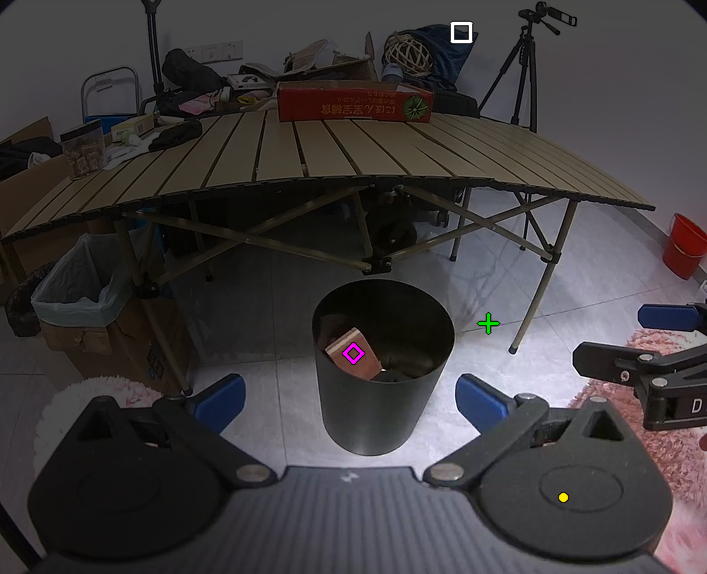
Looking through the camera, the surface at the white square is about 38.4 inches away.
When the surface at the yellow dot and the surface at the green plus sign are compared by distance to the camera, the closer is the surface at the yellow dot.
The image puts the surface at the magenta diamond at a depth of 23.9 inches.
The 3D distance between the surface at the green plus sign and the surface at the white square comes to 46.2 inches.
